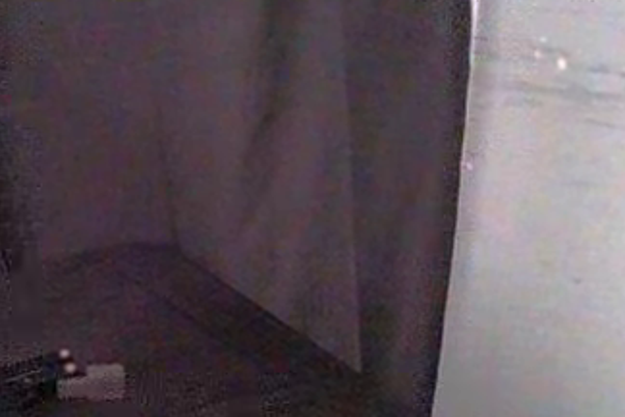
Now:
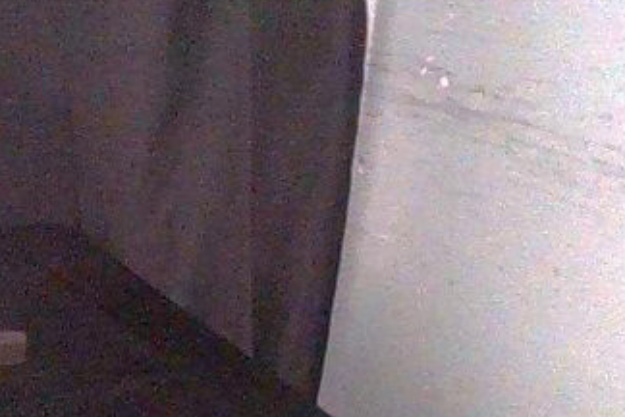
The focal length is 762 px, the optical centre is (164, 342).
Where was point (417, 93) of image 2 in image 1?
[531, 79]
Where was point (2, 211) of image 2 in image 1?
[97, 231]
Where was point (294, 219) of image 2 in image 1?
[399, 221]
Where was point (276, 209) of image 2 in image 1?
[380, 212]
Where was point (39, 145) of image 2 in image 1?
[131, 163]
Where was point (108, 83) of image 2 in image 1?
[198, 95]
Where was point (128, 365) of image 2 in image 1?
[231, 388]
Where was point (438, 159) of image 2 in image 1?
[558, 148]
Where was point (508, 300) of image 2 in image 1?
out of view
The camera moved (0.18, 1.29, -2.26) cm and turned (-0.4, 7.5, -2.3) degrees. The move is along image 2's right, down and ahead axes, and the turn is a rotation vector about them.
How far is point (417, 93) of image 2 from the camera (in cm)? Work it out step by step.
In image 1: (531, 79)
Lens distortion: small
With the camera's turn undone = (531, 79) rotated by (0.4, -7.5, 2.3) degrees = (425, 99)
Parallax in x = 425 - 417 = 8 px, too small to triangulate
Estimated depth ≈ 78.0 cm
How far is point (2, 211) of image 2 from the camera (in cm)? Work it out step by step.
In image 1: (97, 231)
Lens distortion: small
With the camera's turn undone = (97, 231) rotated by (0.4, -7.5, 2.3) degrees = (-1, 219)
Parallax in y = 219 - 211 = 8 px, too small to triangulate
Estimated depth ≈ 85.2 cm
